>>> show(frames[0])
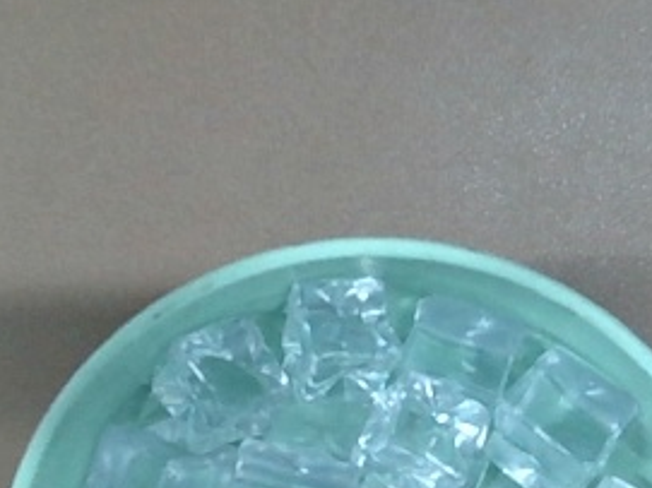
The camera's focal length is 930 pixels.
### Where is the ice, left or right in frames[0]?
right

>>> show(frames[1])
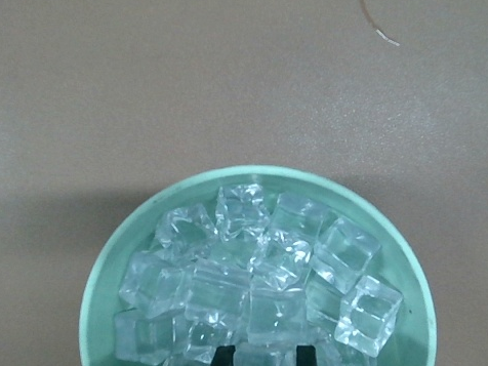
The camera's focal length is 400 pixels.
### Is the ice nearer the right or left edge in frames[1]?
right

